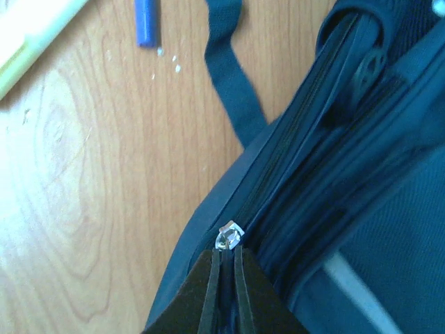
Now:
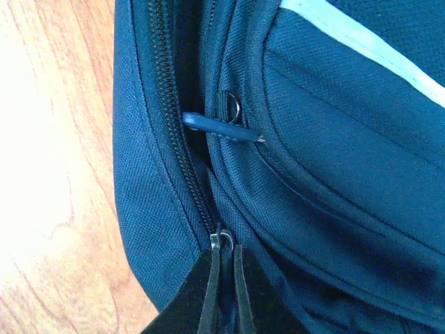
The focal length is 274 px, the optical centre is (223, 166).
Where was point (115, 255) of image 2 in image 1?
out of view
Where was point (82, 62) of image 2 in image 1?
[141, 199]
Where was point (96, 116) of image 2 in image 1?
[141, 238]
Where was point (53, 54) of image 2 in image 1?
[122, 191]
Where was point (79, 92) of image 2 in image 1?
[134, 220]
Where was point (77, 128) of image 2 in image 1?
[126, 245]
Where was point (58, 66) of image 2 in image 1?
[124, 200]
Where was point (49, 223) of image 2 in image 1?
[89, 310]
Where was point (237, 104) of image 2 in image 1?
hidden
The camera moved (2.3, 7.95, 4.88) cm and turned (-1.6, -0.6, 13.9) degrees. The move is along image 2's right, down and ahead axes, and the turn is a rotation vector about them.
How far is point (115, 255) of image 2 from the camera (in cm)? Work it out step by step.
Match in image 1: out of view, so can't triangulate
Depth ≈ 13.9 cm
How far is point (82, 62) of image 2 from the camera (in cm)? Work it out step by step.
Match in image 1: (141, 199)
Lens distortion: small
Without the rotation = (141, 199) rotated by (1.6, 0.6, -13.9) degrees = (154, 209)
Parallax in y = 209 - 62 = 147 px
Pixels from centre = 209 - 166 = 43 px
Depth = (focal length · move down - pixels from centre · move ahead) / parallax = (274 · 7.95 - 43 · 4.88) / 147 = (2178.3 - 209.84) / 147 = 1968.46 / 147 = 13.4 cm
